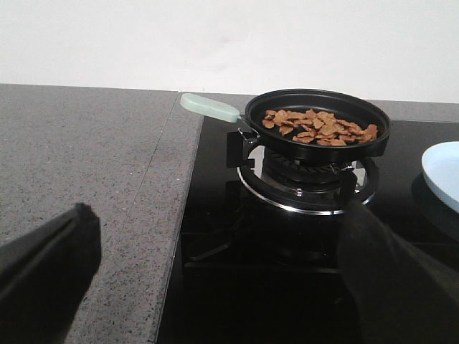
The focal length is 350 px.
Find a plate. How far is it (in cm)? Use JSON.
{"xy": [440, 159], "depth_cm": 46.6}
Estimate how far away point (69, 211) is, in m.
0.089
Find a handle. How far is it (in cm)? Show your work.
Location: (198, 104)
Opposite edges: (181, 99), (239, 116)
Apparent span = sqrt((239 - 181)^2 + (116 - 99)^2) = 60 px
Physical span ≈ 6.4 cm
Depth = focal length * physical span / apparent span = 350 * 6.4 / 60 = 37.3 cm
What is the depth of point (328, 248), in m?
0.351
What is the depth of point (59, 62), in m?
0.672
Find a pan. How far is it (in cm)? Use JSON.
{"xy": [348, 107], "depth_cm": 47.2}
